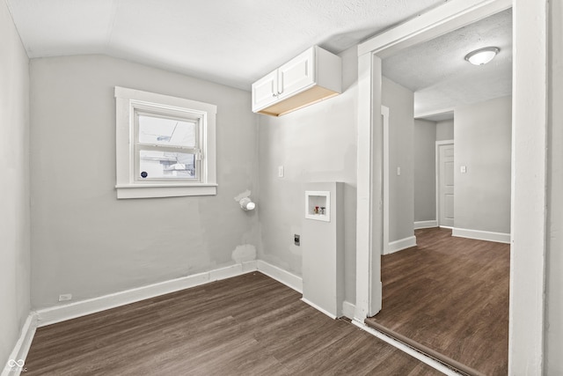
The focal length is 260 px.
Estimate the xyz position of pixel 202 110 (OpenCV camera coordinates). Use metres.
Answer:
(-0.88, -0.87, 2.92)

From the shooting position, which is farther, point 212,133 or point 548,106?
point 212,133

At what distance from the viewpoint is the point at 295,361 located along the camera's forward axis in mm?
1683

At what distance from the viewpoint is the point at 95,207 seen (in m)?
2.34

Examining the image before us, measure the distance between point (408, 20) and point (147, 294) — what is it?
10.7 ft

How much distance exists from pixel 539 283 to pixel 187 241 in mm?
2785

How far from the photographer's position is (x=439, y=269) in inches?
128

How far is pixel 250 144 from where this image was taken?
11.0 ft

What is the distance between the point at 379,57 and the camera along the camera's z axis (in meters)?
2.12

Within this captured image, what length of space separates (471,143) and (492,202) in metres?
1.16

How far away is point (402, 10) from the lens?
1.76 meters

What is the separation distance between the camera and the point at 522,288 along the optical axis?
1.31 m

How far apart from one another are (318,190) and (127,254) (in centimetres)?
191

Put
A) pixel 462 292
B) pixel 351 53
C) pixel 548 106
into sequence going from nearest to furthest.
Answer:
pixel 548 106 < pixel 351 53 < pixel 462 292

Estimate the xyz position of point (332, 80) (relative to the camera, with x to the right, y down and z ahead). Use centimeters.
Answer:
(44, -92, 222)

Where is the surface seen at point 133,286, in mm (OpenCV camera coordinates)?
(-1438, 956, 2525)

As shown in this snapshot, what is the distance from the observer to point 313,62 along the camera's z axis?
2.10 meters

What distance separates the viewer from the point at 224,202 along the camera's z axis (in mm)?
3133

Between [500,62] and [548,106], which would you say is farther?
[500,62]

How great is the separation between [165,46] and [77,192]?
4.83ft

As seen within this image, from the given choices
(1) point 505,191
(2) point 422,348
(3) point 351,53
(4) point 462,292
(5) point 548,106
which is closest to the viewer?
(5) point 548,106

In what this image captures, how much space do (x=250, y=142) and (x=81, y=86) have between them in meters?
1.75

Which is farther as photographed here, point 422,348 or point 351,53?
point 351,53
